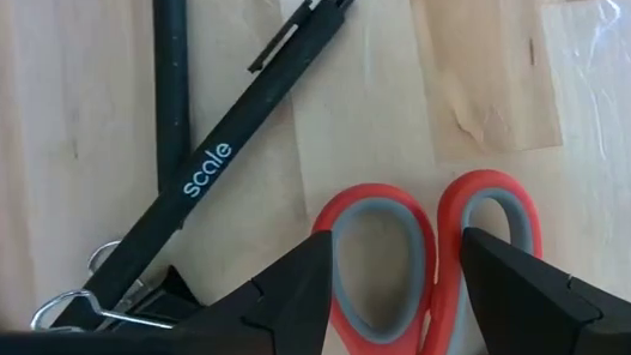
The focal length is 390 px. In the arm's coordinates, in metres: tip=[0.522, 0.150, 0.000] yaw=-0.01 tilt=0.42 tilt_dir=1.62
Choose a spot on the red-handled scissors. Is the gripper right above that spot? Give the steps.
Red-handled scissors: at (374, 202)
Spot straight below the gripper: (407, 250)
Error right in the picture ≈ -0.009 m
Error up in the picture ≈ 0.014 m
Picture right, in the arm's axes = (cos(yaw), sin(yaw)) = (cos(-0.01), sin(-0.01)) = (1.000, -0.010)
Picture up, in the arm's axes = (-sin(yaw), cos(yaw)) = (0.010, 1.000)
Move = error right × picture right + error up × picture up = -0.009 × (1.000, -0.010) + 0.014 × (0.010, 1.000) = (-0.009, 0.014) m
Target = tip + move = (0.522, 0.150) + (-0.009, 0.014) = (0.513, 0.164) m
Length of the move = √((-0.009)² + 0.014²) = 0.017 m
Lined up (within 0.02 m)? 0.017 < 0.02, so yes
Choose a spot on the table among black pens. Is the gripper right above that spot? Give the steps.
Table among black pens: at (217, 168)
Spot straight below the gripper: (407, 250)
Error right in the picture ≈ -0.051 m
Error up in the picture ≈ 0.022 m
Picture right, in the arm's axes = (cos(yaw), sin(yaw)) = (cos(-0.01), sin(-0.01)) = (1.000, -0.010)
Picture up, in the arm's axes = (-sin(yaw), cos(yaw)) = (0.010, 1.000)
Move = error right × picture right + error up × picture up = -0.051 × (1.000, -0.010) + 0.022 × (0.010, 1.000) = (-0.051, 0.023) m
Target = tip + move = (0.522, 0.150) + (-0.051, 0.023) = (0.471, 0.173) m
Length of the move = √((-0.051)² + 0.023²) = 0.056 m
Lined up (within 0.02 m)? 0.056 ≥ 0.02, so no
